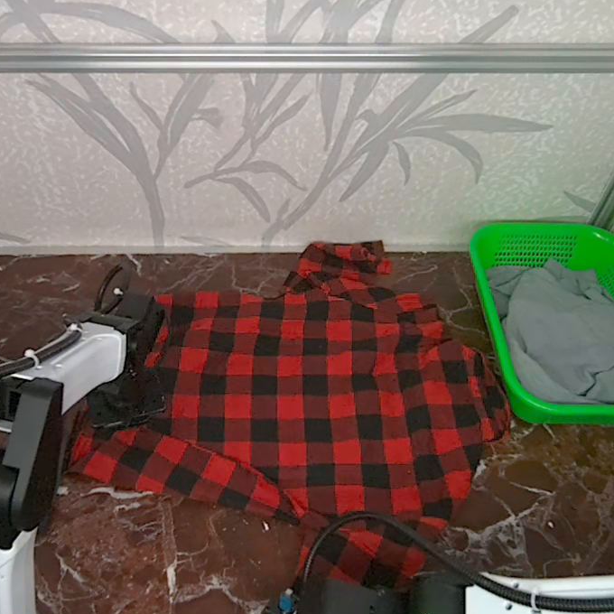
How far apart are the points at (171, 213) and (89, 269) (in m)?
0.18
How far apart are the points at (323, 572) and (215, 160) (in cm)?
67.9
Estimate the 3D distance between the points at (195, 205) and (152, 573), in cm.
63.9
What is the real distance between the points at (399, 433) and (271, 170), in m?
0.50
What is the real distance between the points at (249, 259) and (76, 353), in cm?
63.1
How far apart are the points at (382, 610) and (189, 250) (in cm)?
79.4
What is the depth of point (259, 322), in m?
1.11
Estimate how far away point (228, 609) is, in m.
0.84
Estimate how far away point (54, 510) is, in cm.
92.8
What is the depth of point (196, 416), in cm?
102.5
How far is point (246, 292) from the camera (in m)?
1.19
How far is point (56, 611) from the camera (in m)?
0.84
